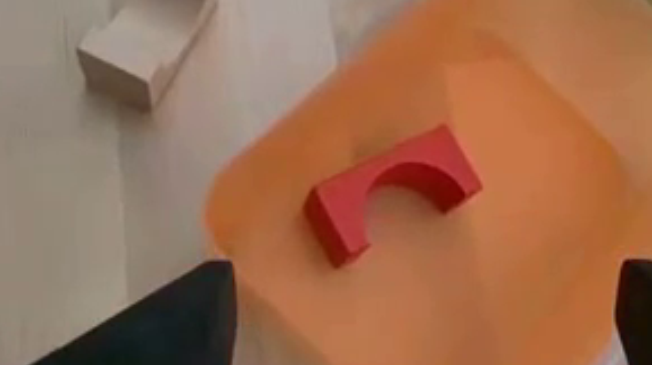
1. The spot at pixel (513, 100) is less than 20 cm from camera, true?
no
2. The spot at pixel (59, 266) is less than 50 cm from camera, true?
yes
3. The spot at pixel (136, 170) is less than 49 cm from camera, true?
yes
4. The spot at pixel (598, 334) is less than 50 cm from camera, true?
yes
5. The spot at pixel (163, 25) is less than 60 cm from camera, true?
yes
6. The spot at pixel (159, 341) is less than 10 cm from camera, true?
yes
7. Checking: how far is the spot at pixel (68, 260) from my camera right now?
27.8 cm
